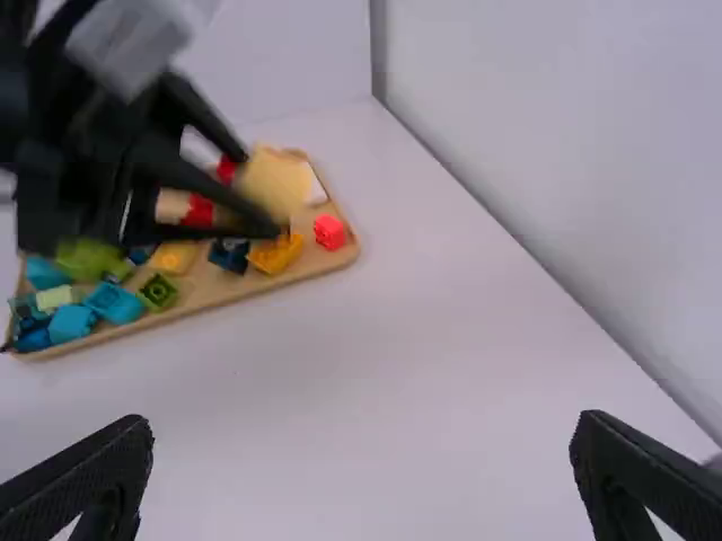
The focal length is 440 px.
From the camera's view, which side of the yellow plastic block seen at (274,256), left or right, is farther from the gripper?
left
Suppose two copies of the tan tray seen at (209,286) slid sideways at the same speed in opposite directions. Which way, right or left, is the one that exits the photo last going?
right
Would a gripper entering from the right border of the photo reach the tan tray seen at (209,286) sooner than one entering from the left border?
no
